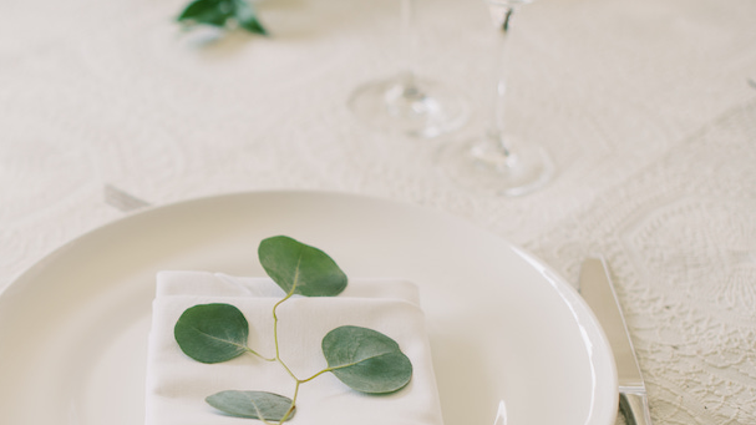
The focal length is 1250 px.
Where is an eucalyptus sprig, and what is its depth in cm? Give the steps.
Pixel: (338, 345)
Endpoints: (176, 325), (407, 358)
Apparent size = √((407 - 176)² + (358 - 325)²) = 233 px
True size ≈ 10.9 cm
Distance = focal length · true size / apparent size = 1250 · 10.9 / 233 = 58.5 cm
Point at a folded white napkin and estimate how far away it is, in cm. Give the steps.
Pixel: (321, 418)
Endpoints: (147, 390), (439, 410)
Apparent size = √((439 - 147)² + (410 - 390)²) = 293 px
True size ≈ 12.8 cm
Distance = focal length · true size / apparent size = 1250 · 12.8 / 293 = 54.6 cm
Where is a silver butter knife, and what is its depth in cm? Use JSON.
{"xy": [642, 424], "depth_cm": 59.7}
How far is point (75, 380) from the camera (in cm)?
62.4
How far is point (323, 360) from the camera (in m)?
0.586
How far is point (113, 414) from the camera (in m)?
0.607
